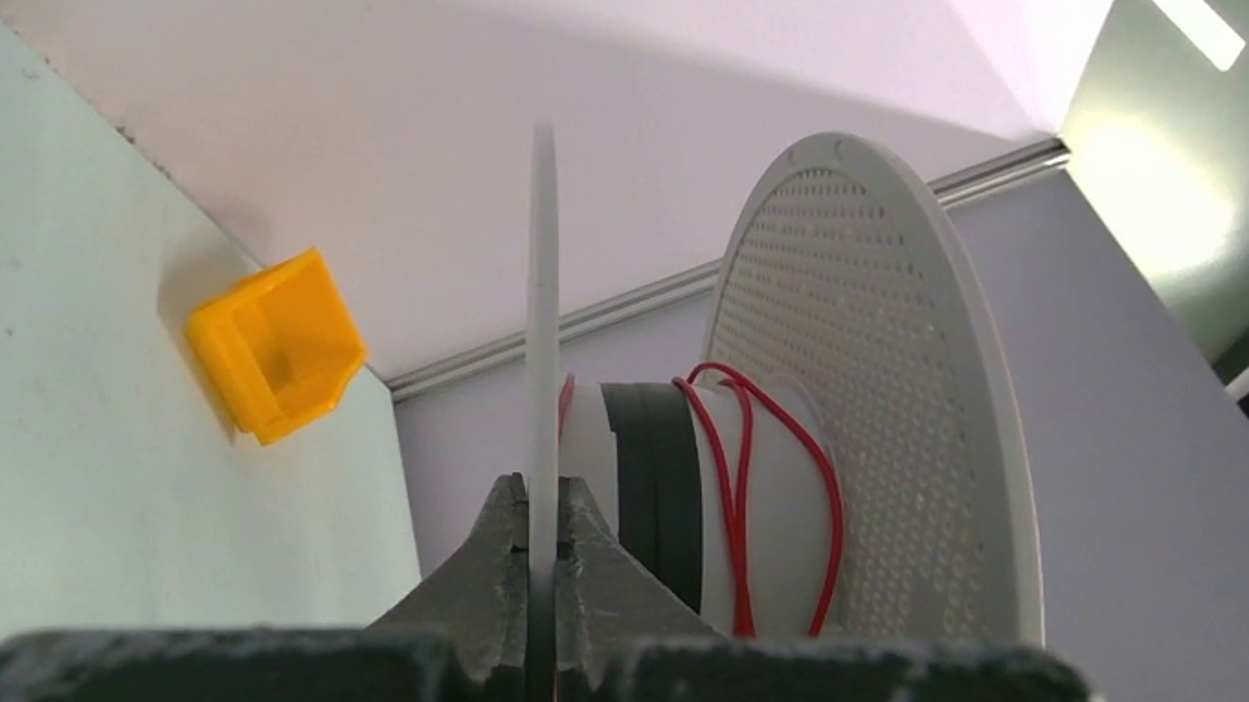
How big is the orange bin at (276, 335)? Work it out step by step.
Physical span ~ 12.4 cm
Edge pixels: (245, 280), (319, 416)
Apparent span = sqrt((319 - 245)**2 + (416 - 280)**2) = 155 px
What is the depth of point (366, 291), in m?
0.923
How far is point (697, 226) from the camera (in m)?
0.966
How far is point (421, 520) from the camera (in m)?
1.033
